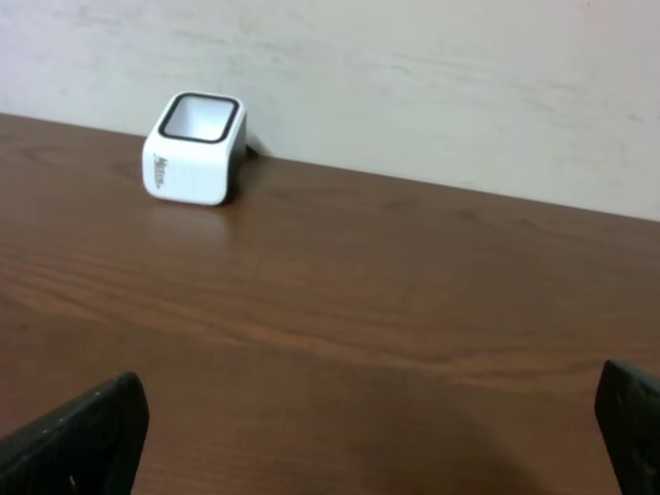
Input: I'd like the distance from the camera to pixel [96, 308].
Output: ~34.7 centimetres.
Input: I'd like the distance from the camera to pixel [360, 233].
Output: ~47.5 centimetres.
Input: I'd like the distance from the camera to pixel [659, 61].
Output: ~48.6 centimetres.
Input: I'd like the distance from the camera to pixel [604, 59].
Output: ~49.5 centimetres.
Input: I'd like the distance from the camera to pixel [164, 29].
Output: ~55.8 centimetres.
